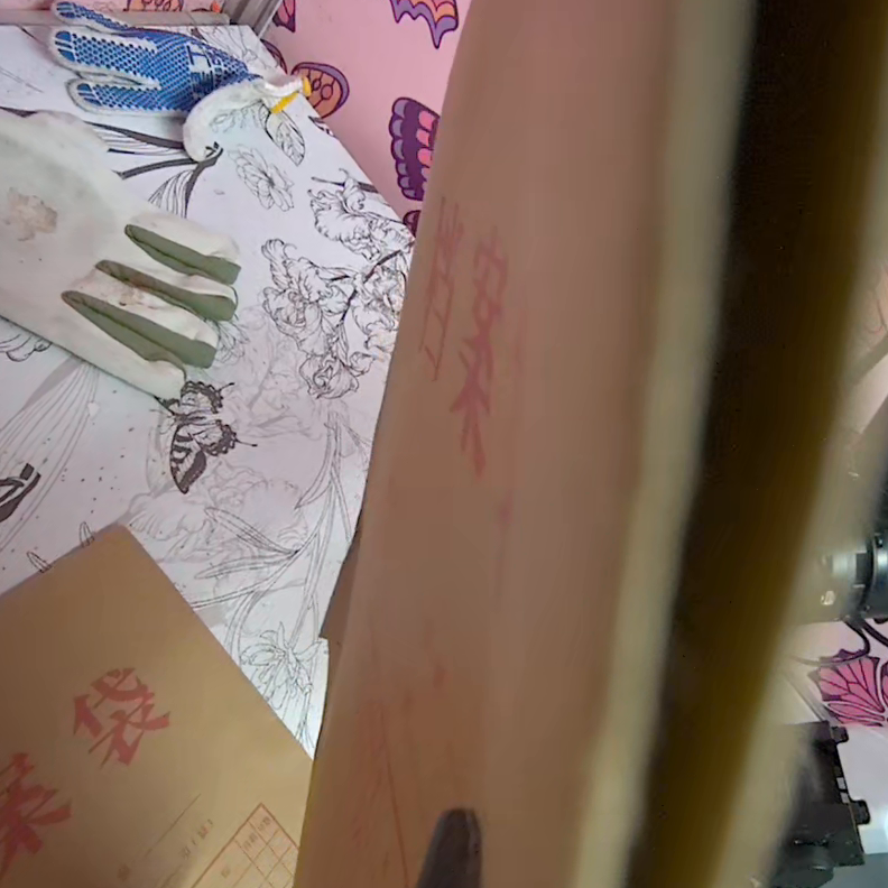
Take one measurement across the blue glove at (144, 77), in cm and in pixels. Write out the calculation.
Actual size ~ 7.2 cm
Edge pixels: (135, 112), (158, 29)
Apparent size = sqrt((158 - 135)**2 + (112 - 29)**2) = 86 px
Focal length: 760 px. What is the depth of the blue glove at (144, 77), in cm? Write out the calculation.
Depth = focal length * actual size / apparent size = 760 * 7.2 / 86 = 63.6 cm
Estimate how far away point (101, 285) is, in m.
0.47
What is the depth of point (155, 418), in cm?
46.6
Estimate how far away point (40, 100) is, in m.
0.52
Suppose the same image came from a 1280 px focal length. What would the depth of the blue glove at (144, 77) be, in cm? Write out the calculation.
Depth = focal length * actual size / apparent size = 1280 * 7.2 / 86 = 107.2 cm
